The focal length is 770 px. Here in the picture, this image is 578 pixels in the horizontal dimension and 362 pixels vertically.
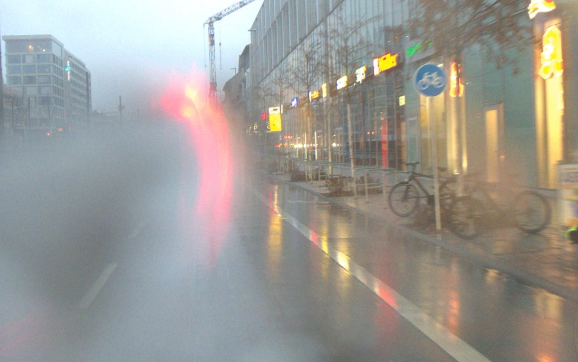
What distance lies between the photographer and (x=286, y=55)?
42085 mm

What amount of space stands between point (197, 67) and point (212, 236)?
890cm

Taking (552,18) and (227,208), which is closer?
(552,18)

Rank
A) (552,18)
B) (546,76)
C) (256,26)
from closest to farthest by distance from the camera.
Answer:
1. (552,18)
2. (546,76)
3. (256,26)

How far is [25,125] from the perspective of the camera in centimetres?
5232

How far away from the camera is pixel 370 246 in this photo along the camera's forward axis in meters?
14.2

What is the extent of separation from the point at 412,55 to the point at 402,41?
1.01 feet

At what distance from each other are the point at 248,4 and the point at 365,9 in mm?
28570

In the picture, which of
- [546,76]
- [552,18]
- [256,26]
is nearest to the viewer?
[552,18]

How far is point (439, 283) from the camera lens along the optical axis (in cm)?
1403

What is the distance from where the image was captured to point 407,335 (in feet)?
45.9

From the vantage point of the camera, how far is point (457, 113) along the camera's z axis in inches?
553

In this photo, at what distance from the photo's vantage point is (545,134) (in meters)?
9.07

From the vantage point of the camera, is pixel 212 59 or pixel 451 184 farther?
pixel 212 59

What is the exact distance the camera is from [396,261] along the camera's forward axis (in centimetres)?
1413

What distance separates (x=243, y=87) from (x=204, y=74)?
89.7 inches

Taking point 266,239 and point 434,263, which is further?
point 266,239

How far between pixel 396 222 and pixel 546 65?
5250 mm

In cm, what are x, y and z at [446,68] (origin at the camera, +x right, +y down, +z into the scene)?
(283, -193, 1403)

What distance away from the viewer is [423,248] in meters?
14.2

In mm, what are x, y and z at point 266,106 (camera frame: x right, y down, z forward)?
(-1235, -3934, 42408)

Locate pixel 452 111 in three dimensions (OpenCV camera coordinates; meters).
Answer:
(2.95, -1.21, 14.08)

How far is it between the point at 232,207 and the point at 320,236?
5073 millimetres
